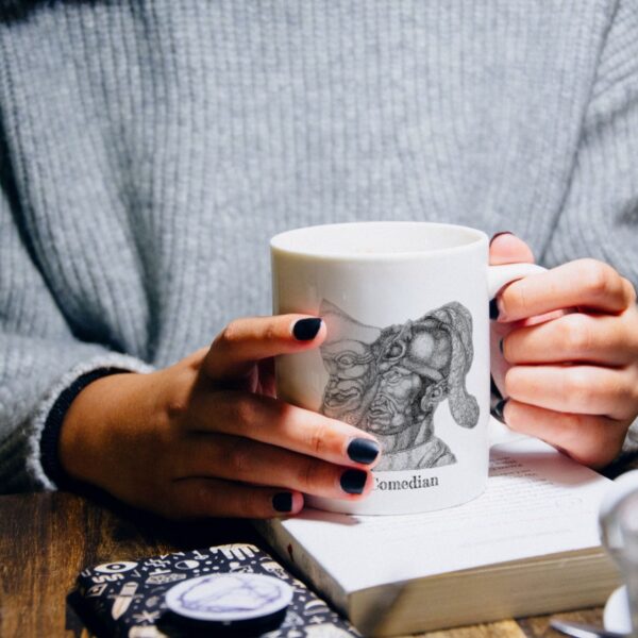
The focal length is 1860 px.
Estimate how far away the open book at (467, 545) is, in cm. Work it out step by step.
Opposite edges: (266, 538), (609, 483)
True size ≈ 11.9 cm
Size in pixels = √((609 − 266)² + (538 − 483)²) = 347 px
Depth = focal length × true size ÷ size in pixels = 1860 × 11.9 ÷ 347 = 63.8 cm
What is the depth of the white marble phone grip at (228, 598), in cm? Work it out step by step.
Opposite edges: (164, 601), (291, 601)
True size ≈ 4.2 cm
Size in pixels = 291 − 164 = 127 px
Depth = focal length × true size ÷ size in pixels = 1860 × 4.2 ÷ 127 = 61.5 cm
